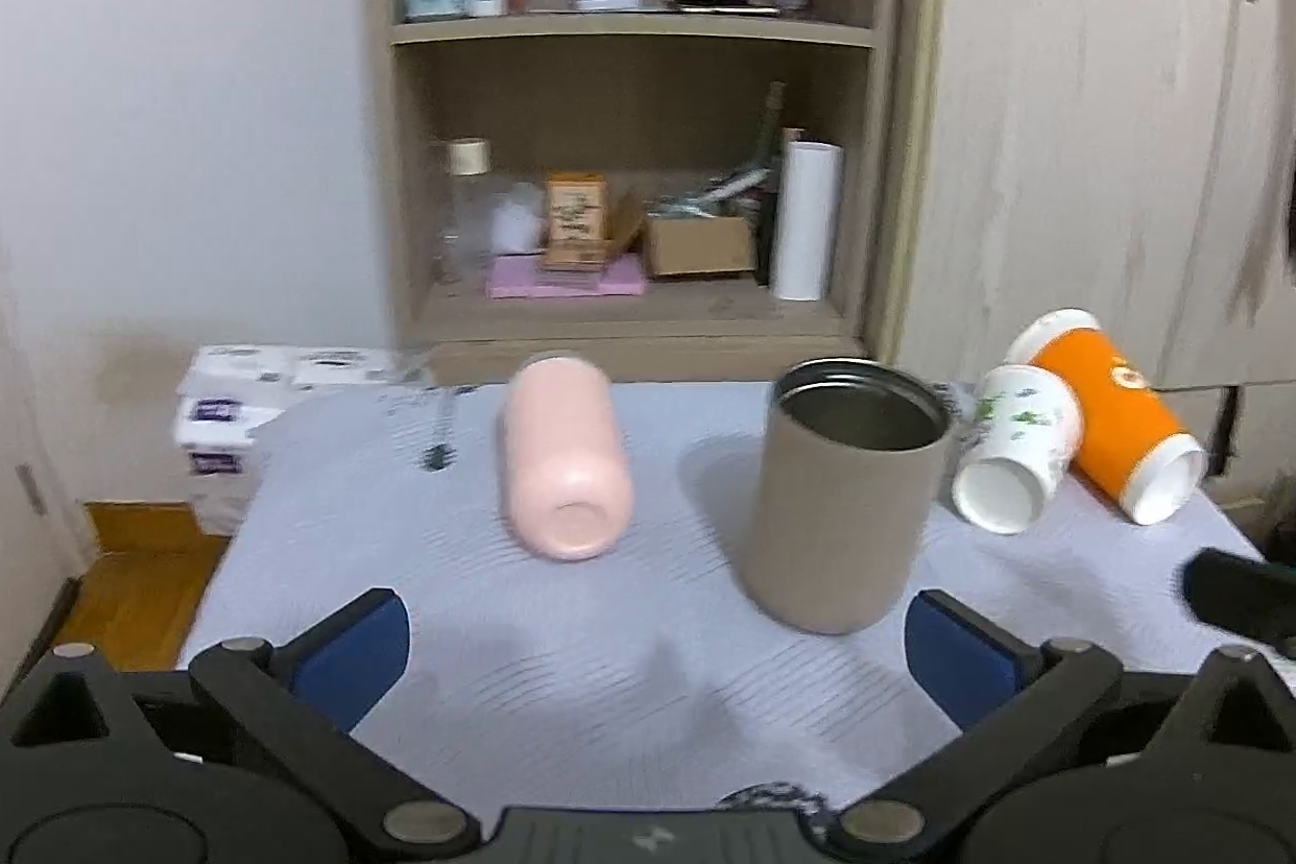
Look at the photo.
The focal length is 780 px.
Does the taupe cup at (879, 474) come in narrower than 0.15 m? yes
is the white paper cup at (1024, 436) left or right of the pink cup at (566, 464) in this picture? right
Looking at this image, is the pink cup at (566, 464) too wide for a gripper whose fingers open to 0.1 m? no
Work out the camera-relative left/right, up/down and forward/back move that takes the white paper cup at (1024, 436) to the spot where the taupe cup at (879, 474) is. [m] left: 0.115 m, down: 0.011 m, back: 0.103 m
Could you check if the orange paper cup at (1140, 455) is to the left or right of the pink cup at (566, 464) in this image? right
